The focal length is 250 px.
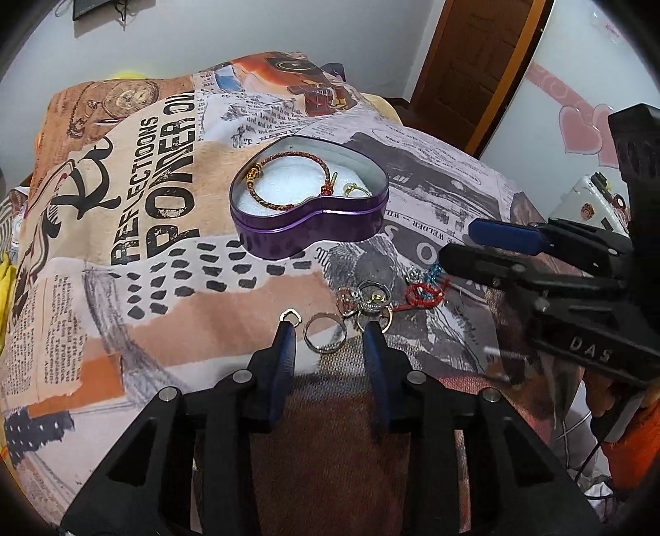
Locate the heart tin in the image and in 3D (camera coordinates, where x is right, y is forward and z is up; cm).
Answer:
(309, 231), at (-1.2, 14.9, 2.0)

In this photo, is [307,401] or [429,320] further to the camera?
[429,320]

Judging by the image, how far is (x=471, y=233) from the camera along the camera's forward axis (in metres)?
0.149

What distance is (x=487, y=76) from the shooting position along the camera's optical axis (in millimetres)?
1110

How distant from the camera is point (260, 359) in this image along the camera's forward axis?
89 mm

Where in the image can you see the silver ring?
[325,337]

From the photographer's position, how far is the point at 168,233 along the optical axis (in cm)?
15.0

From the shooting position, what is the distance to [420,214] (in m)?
0.182

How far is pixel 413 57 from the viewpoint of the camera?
4.784 ft

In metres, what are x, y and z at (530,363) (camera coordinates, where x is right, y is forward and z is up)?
(0.124, 0.113, -0.061)

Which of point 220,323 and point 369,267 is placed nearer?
point 220,323

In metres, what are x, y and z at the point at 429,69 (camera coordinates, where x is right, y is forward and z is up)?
(0.779, 1.453, 1.561)

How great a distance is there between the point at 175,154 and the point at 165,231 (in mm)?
94

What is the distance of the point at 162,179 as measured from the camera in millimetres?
160

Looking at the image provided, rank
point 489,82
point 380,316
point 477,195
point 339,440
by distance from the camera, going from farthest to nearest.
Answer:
point 489,82 > point 477,195 > point 380,316 > point 339,440

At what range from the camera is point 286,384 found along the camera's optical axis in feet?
0.305

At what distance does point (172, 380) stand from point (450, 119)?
212.1cm

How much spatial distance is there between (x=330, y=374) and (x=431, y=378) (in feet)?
0.173
